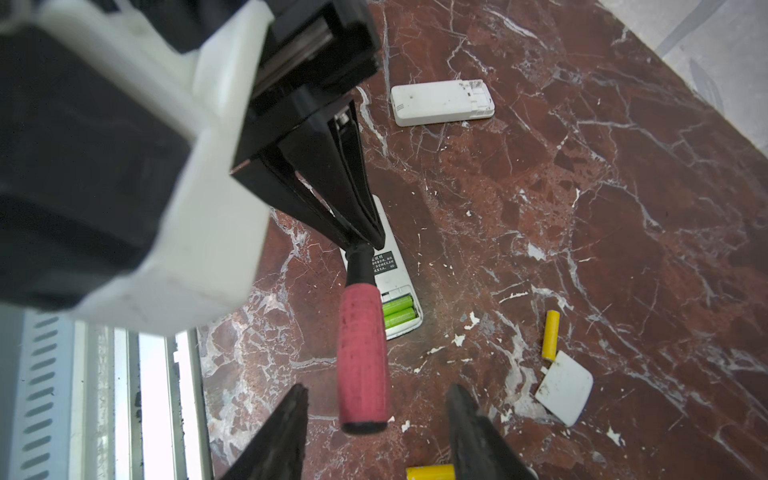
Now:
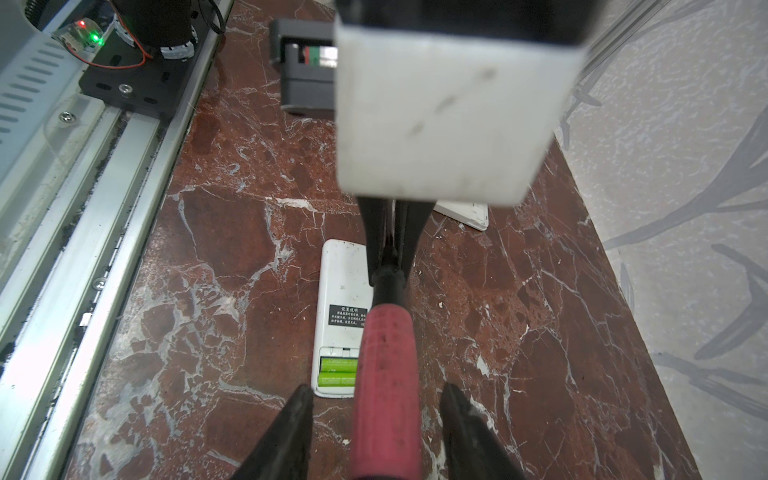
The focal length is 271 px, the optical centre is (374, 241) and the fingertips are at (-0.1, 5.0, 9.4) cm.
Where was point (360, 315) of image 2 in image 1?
[385, 259]
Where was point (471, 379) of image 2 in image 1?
[526, 270]
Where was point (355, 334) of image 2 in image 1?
[387, 278]
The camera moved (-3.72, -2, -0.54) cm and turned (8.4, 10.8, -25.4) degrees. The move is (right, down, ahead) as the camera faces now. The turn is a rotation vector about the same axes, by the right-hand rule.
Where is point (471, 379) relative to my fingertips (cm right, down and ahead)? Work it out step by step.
Same point in image 1: (526, 270)
Lens distortion: small
With the camera's turn undone = (526, 270) rotated by (-8.4, -10.8, 25.4) degrees = (437, 356)
Disparity in x = 437 - 471 = -34 px
Pixels from centre = 437 - 374 = 63 px
Depth = (focal length × move right - pixels from centre × move ahead) / disparity = (271 × (-3.72) - 63 × (-0.54)) / (-34) = (-1008.12 - (-34.02)) / (-34) = -974.1 / (-34) = 28.7 cm
Right of the camera ≈ 10.3 cm
Down from the camera ≈ 13.7 cm
From the fingertips = (right, down, depth) - fingertips = (10.3, 13.7, 28.7) - (-0.1, 5.0, 9.4) = (10.4, 8.7, 19.3) cm
Between the fingers? no
